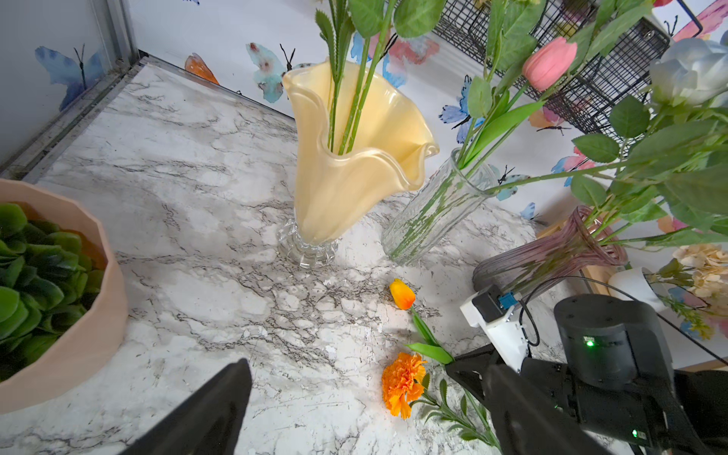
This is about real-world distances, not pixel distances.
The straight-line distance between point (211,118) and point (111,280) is 33.2 centimeters.
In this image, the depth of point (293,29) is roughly 41.9 centimeters.
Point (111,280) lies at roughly 18.0 centimeters from the camera.
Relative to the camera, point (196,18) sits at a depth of 40.7 centimeters.
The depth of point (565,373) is 25.4 centimeters.
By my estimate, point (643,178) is 21.3 centimeters from the camera.
